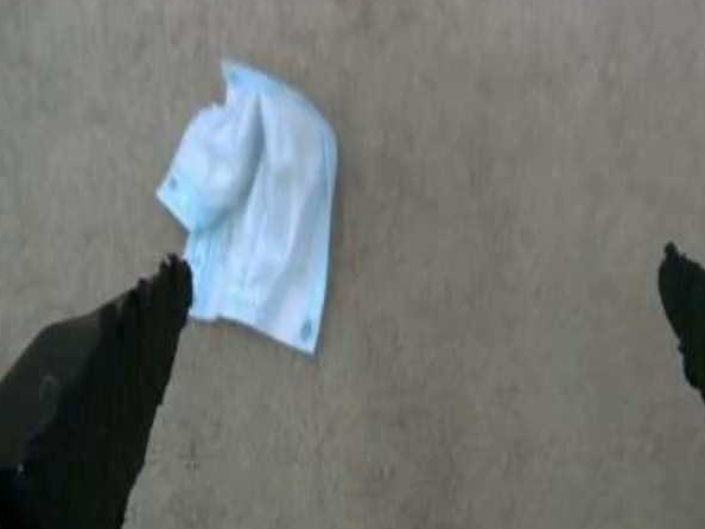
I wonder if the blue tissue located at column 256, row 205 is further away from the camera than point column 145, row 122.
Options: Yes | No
No
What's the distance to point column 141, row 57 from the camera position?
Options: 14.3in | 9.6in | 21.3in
14.3in
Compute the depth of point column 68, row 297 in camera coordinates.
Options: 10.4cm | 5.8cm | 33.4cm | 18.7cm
33.4cm
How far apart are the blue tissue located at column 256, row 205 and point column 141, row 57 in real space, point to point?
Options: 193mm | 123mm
123mm
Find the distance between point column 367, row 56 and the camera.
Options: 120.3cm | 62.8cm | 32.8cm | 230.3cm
32.8cm
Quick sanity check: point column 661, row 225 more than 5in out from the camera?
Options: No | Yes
Yes
